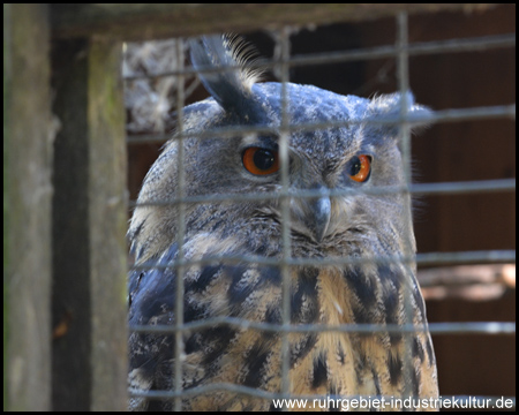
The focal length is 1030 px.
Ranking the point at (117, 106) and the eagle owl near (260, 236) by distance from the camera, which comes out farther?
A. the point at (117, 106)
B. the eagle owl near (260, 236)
B. the eagle owl near (260, 236)
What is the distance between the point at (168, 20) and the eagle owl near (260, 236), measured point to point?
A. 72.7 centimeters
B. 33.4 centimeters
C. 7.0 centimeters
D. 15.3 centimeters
B. 33.4 centimeters
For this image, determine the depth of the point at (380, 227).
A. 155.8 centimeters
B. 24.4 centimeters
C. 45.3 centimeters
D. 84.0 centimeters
D. 84.0 centimeters
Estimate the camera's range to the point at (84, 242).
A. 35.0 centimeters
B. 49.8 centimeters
B. 49.8 centimeters
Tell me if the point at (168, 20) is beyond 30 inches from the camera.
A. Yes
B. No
B. No
